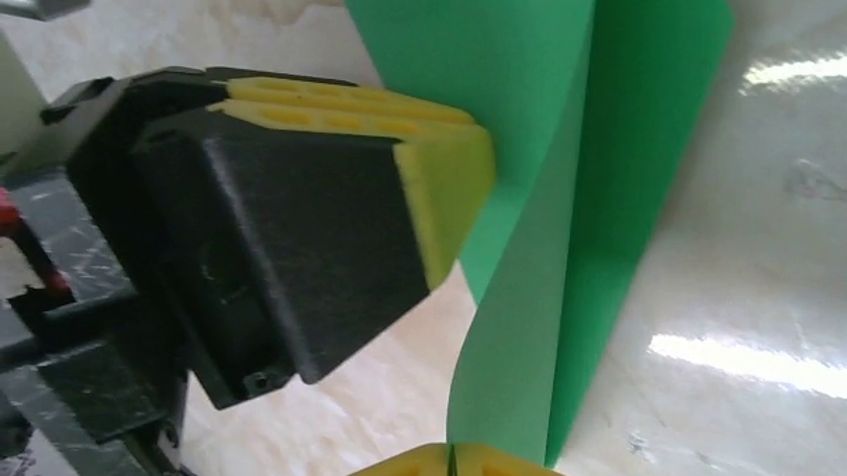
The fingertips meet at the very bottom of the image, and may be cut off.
- Please report the distance between the fingertips and the thin bright green paper sheet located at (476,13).
A. 5.0 centimeters B. 23.7 centimeters C. 10.9 centimeters
- C
